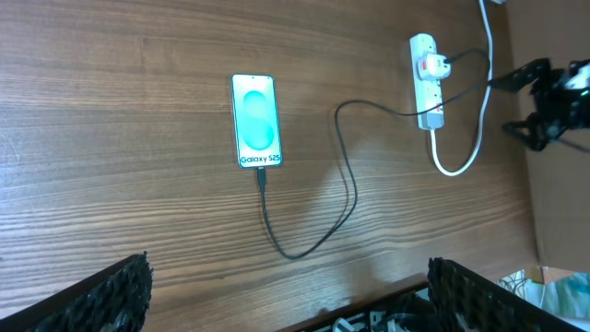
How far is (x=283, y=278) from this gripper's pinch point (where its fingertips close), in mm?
403

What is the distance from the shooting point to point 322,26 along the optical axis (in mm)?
549

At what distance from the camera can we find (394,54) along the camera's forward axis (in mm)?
629

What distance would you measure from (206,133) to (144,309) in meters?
0.364

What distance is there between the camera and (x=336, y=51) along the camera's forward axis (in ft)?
1.837

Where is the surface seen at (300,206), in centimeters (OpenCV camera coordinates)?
(0.7, 6.5, 49.6)

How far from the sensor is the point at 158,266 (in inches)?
15.45

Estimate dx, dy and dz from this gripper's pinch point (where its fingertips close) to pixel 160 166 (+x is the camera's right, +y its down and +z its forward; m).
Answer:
(-0.182, -0.034, 0.309)

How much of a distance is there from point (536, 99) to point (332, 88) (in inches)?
12.51

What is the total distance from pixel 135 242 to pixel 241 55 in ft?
1.024

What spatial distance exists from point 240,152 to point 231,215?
9.4 cm

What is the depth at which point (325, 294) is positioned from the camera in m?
0.504

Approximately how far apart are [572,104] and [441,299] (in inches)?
19.39

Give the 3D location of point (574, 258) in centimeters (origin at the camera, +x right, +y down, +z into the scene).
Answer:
(71.3, 23.5, 75.6)

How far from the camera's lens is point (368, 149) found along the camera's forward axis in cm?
57.4

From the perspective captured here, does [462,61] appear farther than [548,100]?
Yes

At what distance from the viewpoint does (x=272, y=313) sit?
0.459 m

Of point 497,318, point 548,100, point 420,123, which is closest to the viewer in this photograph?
point 497,318

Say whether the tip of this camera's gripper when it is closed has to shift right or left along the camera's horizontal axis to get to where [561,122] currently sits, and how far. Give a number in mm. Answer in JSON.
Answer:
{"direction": "right", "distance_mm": 391}

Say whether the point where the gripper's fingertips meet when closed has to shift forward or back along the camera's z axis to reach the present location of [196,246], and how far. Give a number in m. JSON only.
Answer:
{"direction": "forward", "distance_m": 0.322}

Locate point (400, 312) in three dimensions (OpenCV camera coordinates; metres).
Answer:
(0.188, 0.261, 0.533)

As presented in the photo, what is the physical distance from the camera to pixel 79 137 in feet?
1.196

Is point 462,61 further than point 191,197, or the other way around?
point 462,61

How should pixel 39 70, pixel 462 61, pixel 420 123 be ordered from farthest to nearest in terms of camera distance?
pixel 462 61, pixel 420 123, pixel 39 70

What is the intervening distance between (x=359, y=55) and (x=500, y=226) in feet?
1.854

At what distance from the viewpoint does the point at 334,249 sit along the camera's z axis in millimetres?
519

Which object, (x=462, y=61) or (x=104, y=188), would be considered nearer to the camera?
(x=104, y=188)
